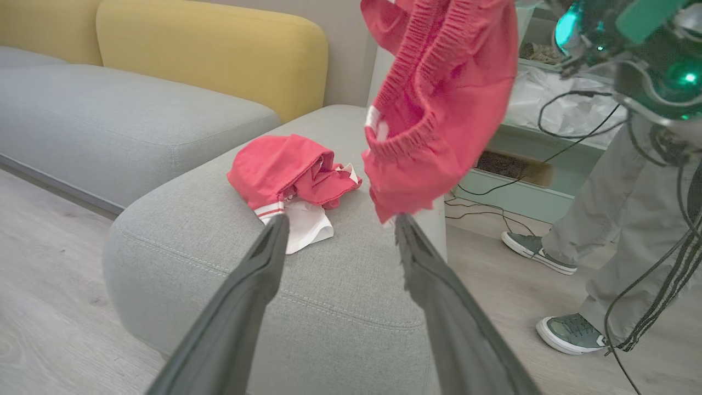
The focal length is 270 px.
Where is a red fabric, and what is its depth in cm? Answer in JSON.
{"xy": [283, 166], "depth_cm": 39.0}
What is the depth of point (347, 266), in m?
0.379
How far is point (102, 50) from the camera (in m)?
1.290
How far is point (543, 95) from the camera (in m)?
1.132
